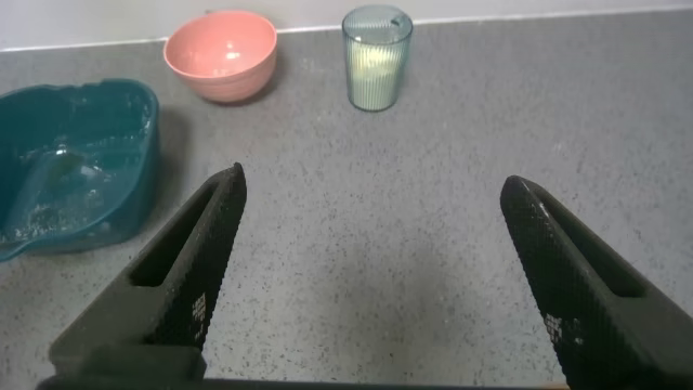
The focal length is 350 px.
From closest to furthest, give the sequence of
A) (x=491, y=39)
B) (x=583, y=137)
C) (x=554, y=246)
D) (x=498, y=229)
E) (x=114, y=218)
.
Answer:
(x=554, y=246) < (x=114, y=218) < (x=498, y=229) < (x=583, y=137) < (x=491, y=39)

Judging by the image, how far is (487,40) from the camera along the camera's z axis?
57.4 cm

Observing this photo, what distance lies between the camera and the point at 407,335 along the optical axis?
32.6 centimetres

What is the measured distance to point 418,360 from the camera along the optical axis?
0.314 meters

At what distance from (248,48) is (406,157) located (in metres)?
0.289

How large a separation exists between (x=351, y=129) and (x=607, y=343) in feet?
1.374

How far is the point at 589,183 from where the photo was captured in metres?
0.415

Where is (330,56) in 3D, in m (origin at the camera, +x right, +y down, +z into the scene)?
(-0.021, -0.224, 0.556)

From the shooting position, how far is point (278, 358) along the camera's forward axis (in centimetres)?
31.7

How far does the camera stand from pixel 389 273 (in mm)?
359

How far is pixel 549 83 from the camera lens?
0.512 metres

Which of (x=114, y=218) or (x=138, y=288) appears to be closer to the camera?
(x=138, y=288)

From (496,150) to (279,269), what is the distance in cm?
30.4

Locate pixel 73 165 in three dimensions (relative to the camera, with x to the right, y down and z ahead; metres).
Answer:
(-0.338, -0.042, 0.434)

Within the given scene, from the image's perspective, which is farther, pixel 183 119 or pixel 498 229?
pixel 183 119

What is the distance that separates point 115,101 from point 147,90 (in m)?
0.056

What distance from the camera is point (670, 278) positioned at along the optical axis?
13.78 inches

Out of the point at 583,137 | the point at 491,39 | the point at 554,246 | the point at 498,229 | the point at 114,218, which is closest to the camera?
the point at 554,246

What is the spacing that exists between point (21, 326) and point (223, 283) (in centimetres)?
19.4

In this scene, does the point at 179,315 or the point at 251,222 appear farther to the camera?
the point at 251,222

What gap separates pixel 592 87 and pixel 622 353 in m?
0.572

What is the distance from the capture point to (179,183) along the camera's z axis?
42.7cm

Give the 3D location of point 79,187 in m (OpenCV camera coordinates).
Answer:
(-0.319, -0.013, 0.420)
